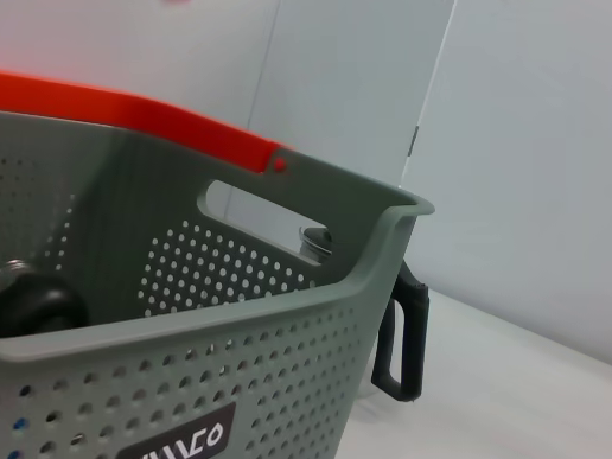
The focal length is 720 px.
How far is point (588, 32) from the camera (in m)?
0.89
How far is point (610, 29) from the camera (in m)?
0.88
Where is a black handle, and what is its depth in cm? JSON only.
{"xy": [410, 294], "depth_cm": 54.7}
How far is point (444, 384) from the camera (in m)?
0.67
